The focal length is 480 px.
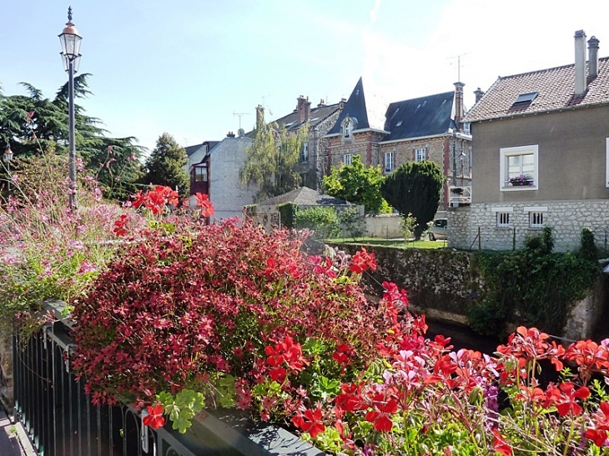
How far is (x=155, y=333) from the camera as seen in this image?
1480mm

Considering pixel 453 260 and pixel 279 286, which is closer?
pixel 279 286

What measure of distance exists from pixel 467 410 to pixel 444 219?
29.1 m

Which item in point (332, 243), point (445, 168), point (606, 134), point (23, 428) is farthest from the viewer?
point (445, 168)

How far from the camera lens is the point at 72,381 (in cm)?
227

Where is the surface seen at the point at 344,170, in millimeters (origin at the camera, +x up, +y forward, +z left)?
(3763, 31281, -2590)

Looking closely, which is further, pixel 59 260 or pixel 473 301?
pixel 473 301

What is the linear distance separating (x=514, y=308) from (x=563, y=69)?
34.7 ft

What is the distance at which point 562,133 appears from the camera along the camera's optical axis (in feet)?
58.0

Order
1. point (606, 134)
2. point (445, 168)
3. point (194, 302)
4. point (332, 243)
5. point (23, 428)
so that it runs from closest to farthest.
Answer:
point (194, 302) < point (23, 428) < point (606, 134) < point (332, 243) < point (445, 168)

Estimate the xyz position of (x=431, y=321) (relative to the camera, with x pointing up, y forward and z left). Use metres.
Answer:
(-3.85, 19.72, -5.24)

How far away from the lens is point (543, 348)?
167cm

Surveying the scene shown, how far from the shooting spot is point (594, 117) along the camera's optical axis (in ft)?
55.8

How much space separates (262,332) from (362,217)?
1050 inches

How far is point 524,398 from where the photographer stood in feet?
4.53

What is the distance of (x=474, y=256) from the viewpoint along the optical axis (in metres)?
18.1

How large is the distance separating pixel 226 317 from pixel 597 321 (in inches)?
674

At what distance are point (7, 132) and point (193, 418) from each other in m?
25.6

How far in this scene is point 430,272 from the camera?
64.6ft

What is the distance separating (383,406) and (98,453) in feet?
4.85

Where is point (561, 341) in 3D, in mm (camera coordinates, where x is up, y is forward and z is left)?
(-3441, 14516, -7807)

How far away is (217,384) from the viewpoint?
1.50m

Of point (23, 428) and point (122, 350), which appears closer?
point (122, 350)
